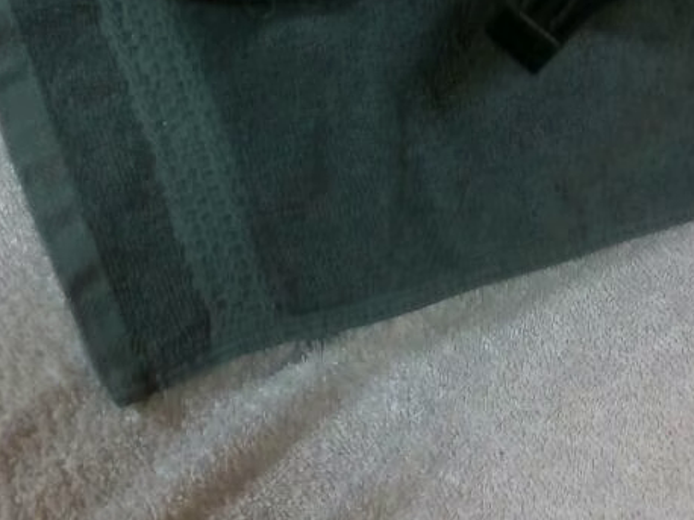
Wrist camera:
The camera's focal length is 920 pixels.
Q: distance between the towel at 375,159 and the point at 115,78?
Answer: About 3.7 inches
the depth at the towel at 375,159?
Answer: About 13.2 inches
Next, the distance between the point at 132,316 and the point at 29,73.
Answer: About 3.6 inches
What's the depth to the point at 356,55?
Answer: About 13.3 inches
